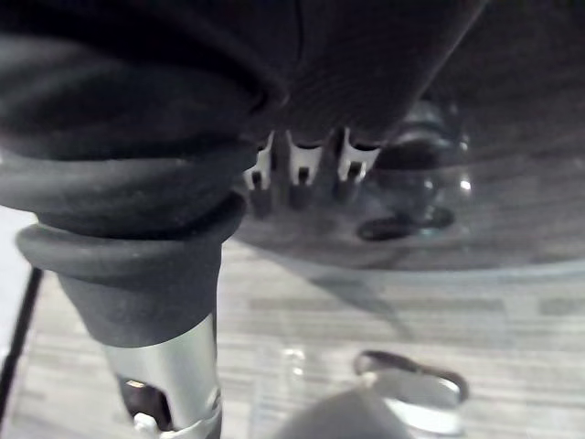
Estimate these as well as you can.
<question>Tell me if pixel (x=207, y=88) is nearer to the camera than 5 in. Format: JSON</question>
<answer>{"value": true}</answer>
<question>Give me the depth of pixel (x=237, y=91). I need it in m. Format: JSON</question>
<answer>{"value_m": 0.064}</answer>
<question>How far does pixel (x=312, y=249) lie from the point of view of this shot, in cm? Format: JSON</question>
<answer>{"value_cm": 26.1}</answer>
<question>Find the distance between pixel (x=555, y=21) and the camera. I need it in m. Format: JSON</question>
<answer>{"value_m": 0.138}</answer>
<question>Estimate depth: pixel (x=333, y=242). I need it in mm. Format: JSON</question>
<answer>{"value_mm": 252}</answer>
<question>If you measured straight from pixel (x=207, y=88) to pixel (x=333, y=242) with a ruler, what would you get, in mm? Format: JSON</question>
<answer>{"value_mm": 207}</answer>
